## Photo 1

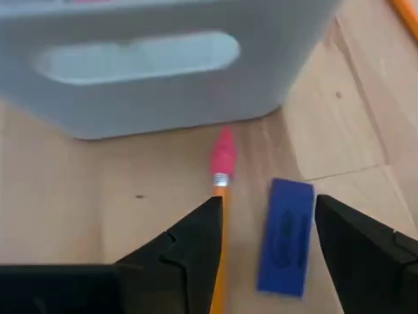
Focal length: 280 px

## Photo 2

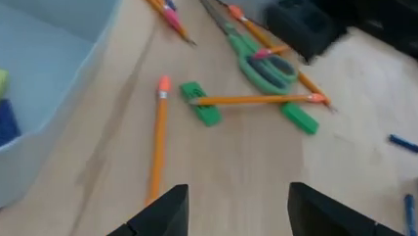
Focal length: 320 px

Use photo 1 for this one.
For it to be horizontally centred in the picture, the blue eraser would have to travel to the left.
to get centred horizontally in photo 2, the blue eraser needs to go right.
